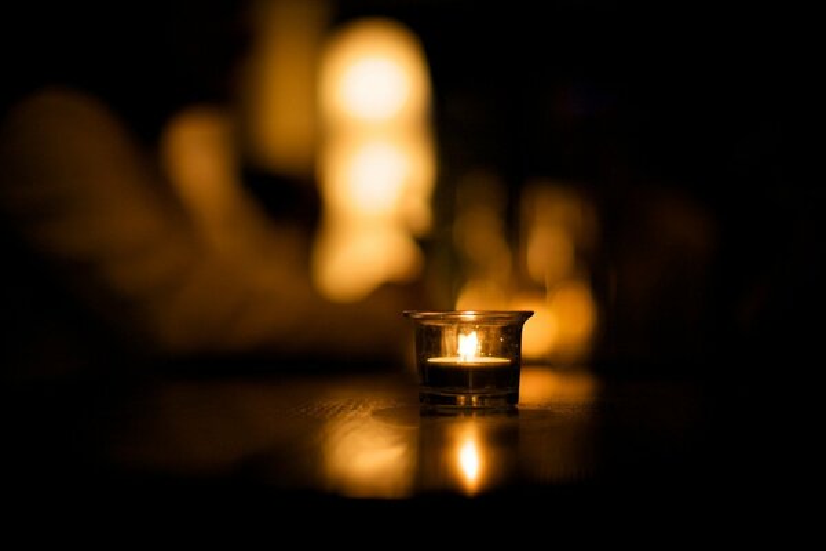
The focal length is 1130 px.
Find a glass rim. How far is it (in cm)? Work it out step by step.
Position in the image: (468, 314)
Edge pixels: (402, 313), (532, 314)
Apparent span = √((532 − 402)² + (314 − 313)²) = 130 px
Real span ≈ 5.9 cm
Depth = focal length × real span / apparent span = 1130 × 5.9 / 130 = 51.3 cm
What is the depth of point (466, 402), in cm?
52.2
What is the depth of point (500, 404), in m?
0.526
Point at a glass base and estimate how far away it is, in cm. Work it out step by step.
Position in the image: (468, 400)
Edge pixels: (419, 400), (518, 400)
Apparent span = 518 − 419 = 99 px
Real span ≈ 4.6 cm
Depth = focal length × real span / apparent span = 1130 × 4.6 / 99 = 52.5 cm
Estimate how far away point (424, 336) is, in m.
0.528
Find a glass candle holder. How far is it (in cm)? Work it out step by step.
Position in the image: (468, 357)
Edge pixels: (416, 356), (521, 358)
Apparent span = √((521 − 416)² + (358 − 356)²) = 105 px
Real span ≈ 4.8 cm
Depth = focal length × real span / apparent span = 1130 × 4.8 / 105 = 51.7 cm
